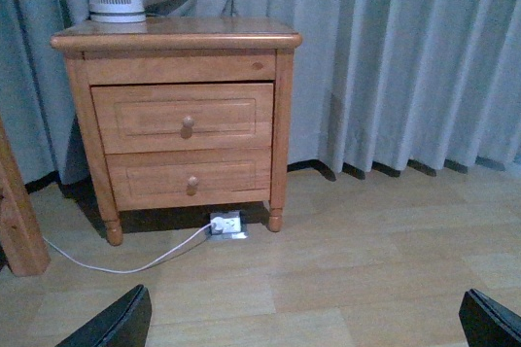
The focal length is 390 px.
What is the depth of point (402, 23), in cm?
110.8
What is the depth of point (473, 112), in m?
1.280
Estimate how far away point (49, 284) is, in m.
0.851
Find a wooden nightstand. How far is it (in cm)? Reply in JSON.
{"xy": [184, 98], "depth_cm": 79.7}
